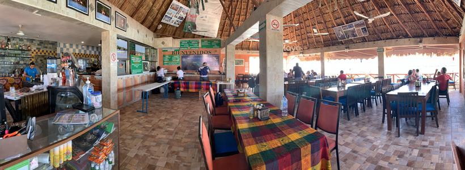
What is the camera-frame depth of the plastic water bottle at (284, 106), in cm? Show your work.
Edges: (284, 95), (284, 116)
Real size across the view ≈ 27.0 cm
Size in the image = 116 - 95 = 21 px
Focal length ≈ 190 px
Distance from the camera = focal length × real size / size in the image = 190 × 27.0 / 21 = 244.3 cm
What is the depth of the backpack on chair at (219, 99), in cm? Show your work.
Edges: (219, 92), (219, 106)
Real size across the view ≈ 31.7 cm
Size in the image = 106 - 92 = 14 px
Distance from the camera = focal length × real size / size in the image = 190 × 31.7 / 14 = 430.2 cm
